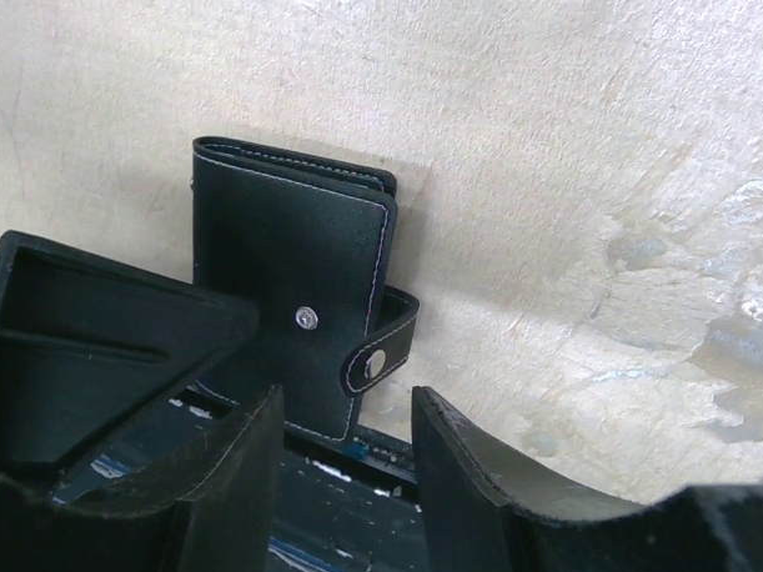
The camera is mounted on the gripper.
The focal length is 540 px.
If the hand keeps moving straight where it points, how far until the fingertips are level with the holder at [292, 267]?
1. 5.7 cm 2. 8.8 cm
1
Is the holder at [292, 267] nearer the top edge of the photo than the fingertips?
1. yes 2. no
1
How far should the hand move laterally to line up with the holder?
left by 1.9 cm
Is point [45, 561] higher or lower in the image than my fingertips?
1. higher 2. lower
2
